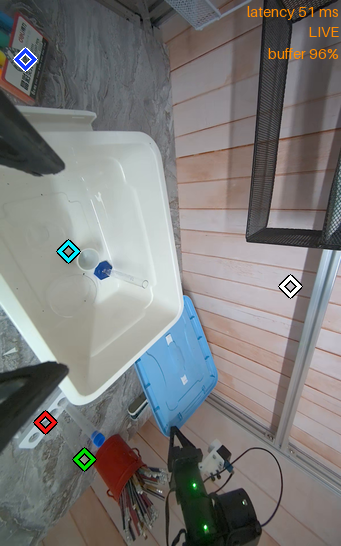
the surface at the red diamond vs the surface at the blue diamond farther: surface at the red diamond
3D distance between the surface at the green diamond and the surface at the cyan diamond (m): 0.353
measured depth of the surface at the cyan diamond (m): 0.379
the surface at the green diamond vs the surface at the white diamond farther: surface at the white diamond
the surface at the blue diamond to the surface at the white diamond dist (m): 0.632
